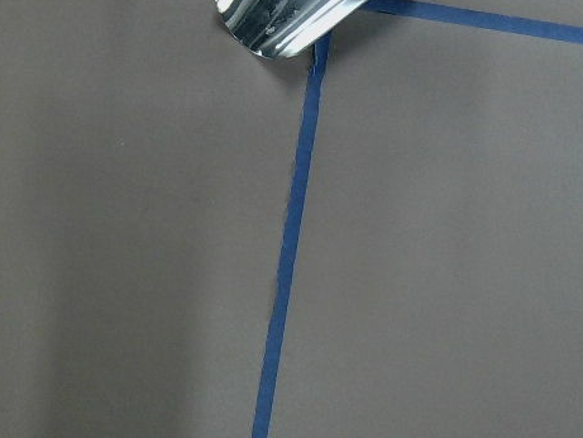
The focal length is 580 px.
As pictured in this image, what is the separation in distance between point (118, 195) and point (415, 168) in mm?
187

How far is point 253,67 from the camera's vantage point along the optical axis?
0.360 meters

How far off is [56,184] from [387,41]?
0.739 ft

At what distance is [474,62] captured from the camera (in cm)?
36.1

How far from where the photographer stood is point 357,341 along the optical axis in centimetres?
37.3

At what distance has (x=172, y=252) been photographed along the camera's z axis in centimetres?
36.8

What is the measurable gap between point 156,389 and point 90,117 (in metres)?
0.175

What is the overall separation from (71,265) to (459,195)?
0.247m

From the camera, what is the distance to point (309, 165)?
0.365 metres

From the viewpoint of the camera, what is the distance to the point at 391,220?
0.368m

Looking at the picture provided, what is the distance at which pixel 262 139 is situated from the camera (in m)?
0.363

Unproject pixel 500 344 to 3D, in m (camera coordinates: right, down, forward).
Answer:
(0.131, 0.079, 0.374)

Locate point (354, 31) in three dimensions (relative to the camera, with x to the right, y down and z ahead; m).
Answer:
(0.039, -0.117, 0.359)

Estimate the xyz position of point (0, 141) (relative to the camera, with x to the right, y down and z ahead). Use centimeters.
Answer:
(-18.1, -4.9, 36.1)

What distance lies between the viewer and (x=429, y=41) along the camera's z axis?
1.180 ft

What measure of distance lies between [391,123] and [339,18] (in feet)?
0.241

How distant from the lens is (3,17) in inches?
14.00

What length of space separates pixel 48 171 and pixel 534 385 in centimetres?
33.3
